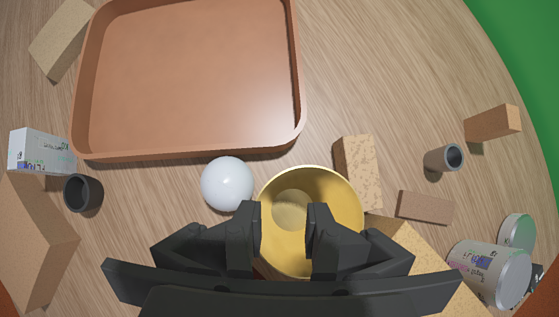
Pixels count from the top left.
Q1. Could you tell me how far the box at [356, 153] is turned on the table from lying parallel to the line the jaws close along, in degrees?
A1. 81

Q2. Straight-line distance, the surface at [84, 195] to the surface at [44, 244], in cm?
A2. 8.9

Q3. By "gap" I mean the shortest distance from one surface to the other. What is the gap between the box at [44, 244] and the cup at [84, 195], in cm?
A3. 4.1

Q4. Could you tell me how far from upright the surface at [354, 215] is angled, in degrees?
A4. 3

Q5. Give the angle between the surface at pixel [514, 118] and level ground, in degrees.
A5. 0

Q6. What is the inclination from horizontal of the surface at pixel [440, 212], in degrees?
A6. 0

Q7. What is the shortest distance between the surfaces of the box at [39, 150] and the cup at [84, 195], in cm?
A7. 1.6

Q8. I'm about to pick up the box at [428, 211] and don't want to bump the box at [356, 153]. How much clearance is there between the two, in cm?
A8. 3.8

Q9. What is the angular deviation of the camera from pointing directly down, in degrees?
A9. 7

